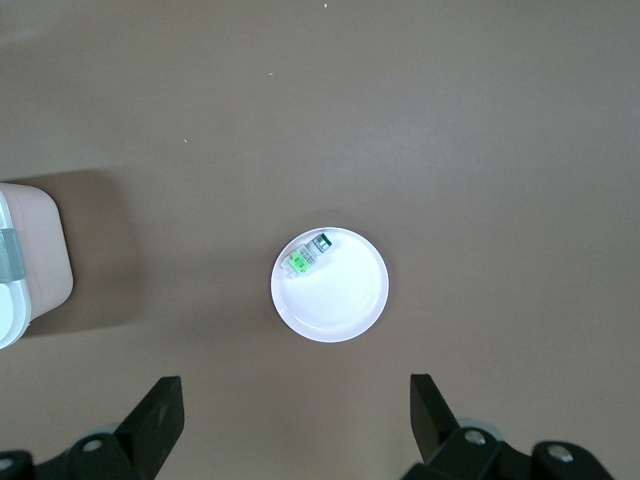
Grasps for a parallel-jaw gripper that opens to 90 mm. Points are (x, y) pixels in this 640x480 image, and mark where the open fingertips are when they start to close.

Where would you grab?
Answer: [[311, 224], [319, 268]]

